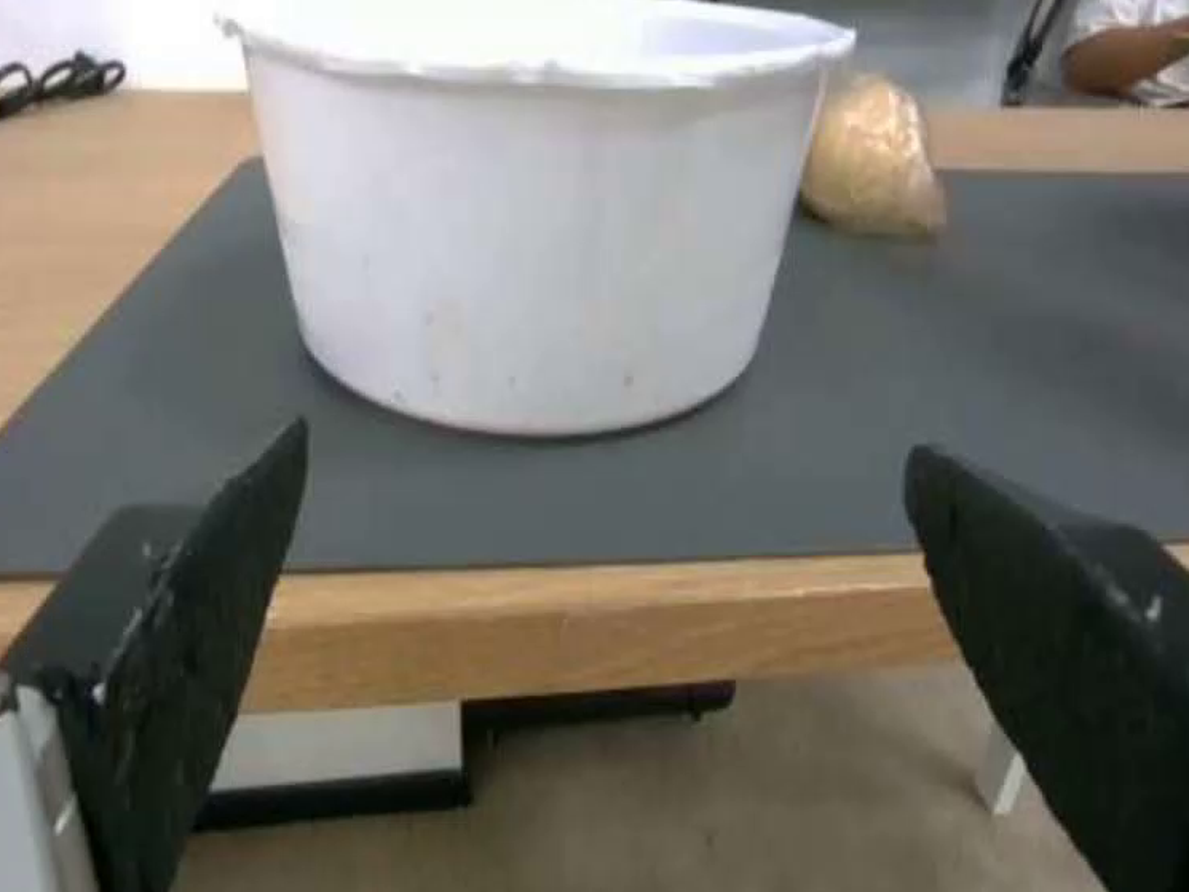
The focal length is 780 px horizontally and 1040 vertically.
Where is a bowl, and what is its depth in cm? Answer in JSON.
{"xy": [527, 197], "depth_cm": 22.9}
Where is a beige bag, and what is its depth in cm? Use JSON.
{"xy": [872, 153], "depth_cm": 43.7}
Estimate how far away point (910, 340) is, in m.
0.344
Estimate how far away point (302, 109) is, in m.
0.236
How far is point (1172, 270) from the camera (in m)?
0.428
